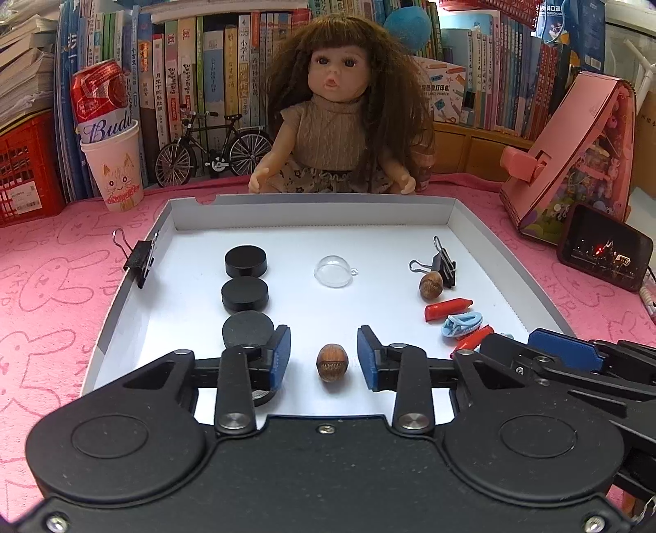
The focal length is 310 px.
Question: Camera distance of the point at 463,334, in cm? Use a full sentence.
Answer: In this image, the depth of the point at 463,334 is roughly 20 centimeters.

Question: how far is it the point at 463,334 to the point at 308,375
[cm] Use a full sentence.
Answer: The real-world distance between the point at 463,334 and the point at 308,375 is approximately 11 centimeters.

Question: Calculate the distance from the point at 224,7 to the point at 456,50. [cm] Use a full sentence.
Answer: In the real scene, the point at 224,7 and the point at 456,50 are separated by 36 centimeters, point to point.

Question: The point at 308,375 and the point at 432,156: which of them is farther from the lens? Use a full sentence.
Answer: When the point at 308,375 and the point at 432,156 are compared by camera distance, the farther is the point at 432,156.

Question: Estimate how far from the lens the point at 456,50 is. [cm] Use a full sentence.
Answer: The estimated depth of the point at 456,50 from the camera is 38 centimeters.

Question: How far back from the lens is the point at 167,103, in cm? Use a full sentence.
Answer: The point at 167,103 is at a depth of 33 centimeters.

